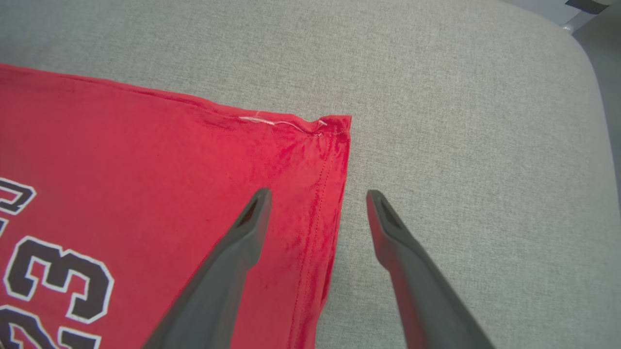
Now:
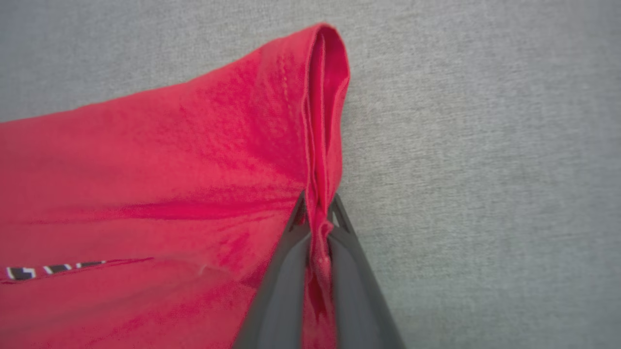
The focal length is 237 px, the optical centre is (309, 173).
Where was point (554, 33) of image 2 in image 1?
[503, 287]
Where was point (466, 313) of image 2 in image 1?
out of view
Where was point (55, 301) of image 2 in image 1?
out of view
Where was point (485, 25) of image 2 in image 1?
[466, 269]
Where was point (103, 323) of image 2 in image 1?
out of view
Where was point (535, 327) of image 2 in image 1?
out of view
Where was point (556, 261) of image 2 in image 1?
out of view
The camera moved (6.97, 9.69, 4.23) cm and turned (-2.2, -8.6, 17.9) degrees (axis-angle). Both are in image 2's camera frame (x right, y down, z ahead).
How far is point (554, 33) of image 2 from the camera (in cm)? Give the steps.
Same point in image 1: (503, 287)
Lens distortion: too large to triangulate
Estimated depth: about 11.0 cm
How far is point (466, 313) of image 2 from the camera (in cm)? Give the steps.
Same point in image 1: out of view, so can't triangulate
Estimated depth: about 10.5 cm
